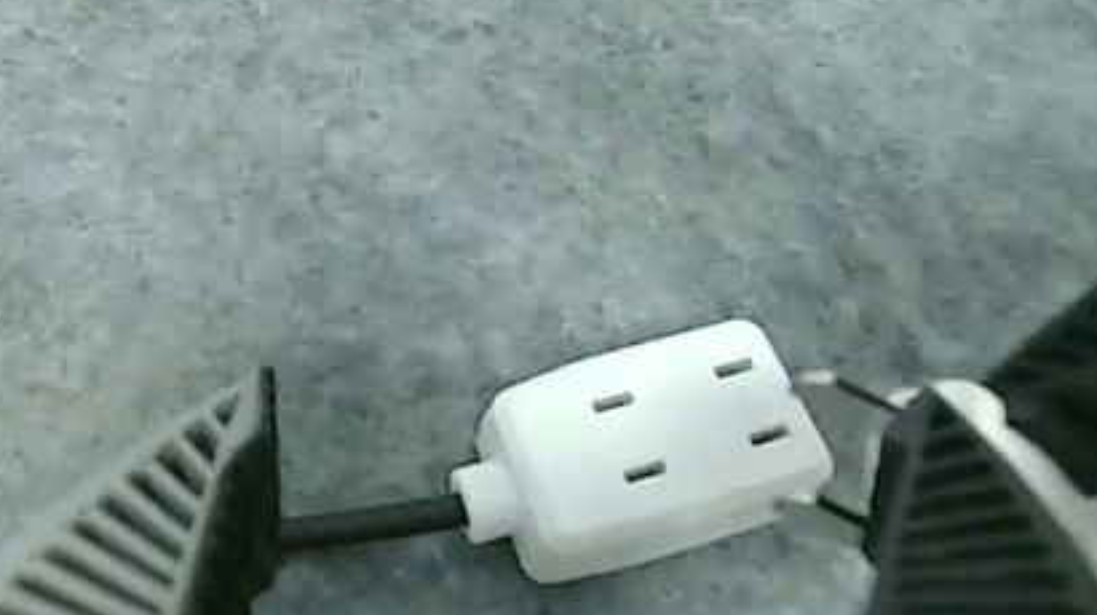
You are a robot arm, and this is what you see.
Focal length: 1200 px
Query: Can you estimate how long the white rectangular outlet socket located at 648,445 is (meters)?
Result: about 0.047 metres
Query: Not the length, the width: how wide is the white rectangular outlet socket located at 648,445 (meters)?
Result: about 0.028 metres
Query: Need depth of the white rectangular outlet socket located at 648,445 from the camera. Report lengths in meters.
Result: about 0.157 metres
